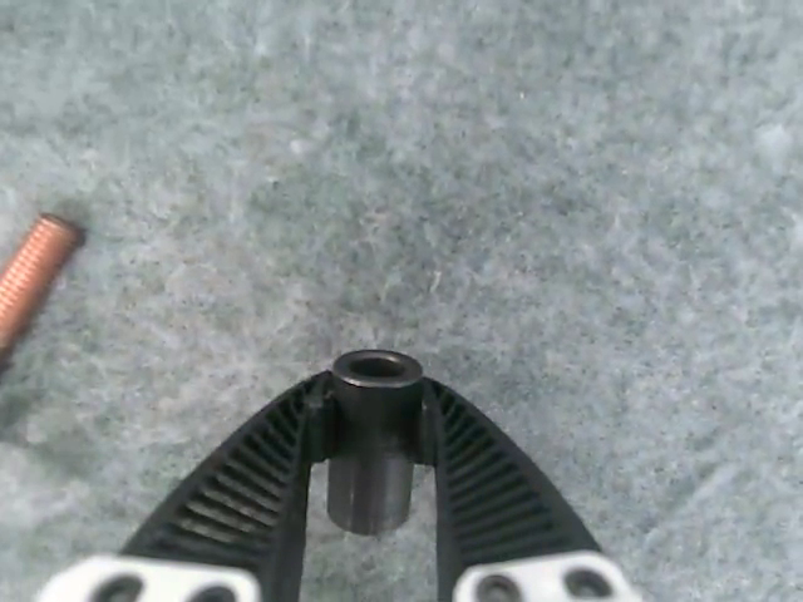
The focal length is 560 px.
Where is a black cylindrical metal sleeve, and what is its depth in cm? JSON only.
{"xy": [378, 388], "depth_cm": 11.1}
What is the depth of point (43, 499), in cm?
13.3
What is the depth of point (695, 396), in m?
0.14
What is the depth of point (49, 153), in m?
0.13
